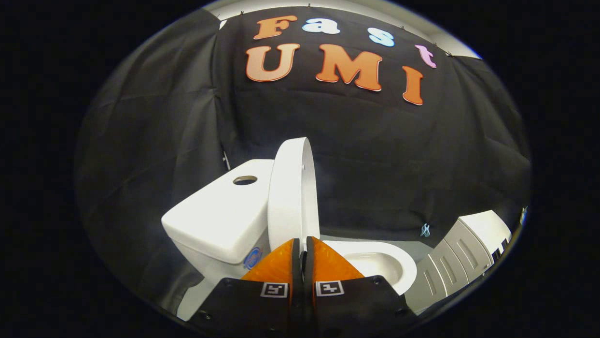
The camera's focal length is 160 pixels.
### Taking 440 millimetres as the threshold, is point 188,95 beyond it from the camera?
yes

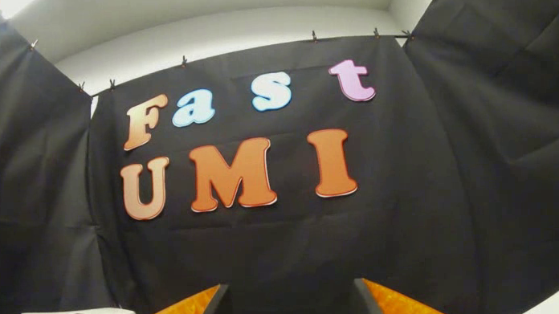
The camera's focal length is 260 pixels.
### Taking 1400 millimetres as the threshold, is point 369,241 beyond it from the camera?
no

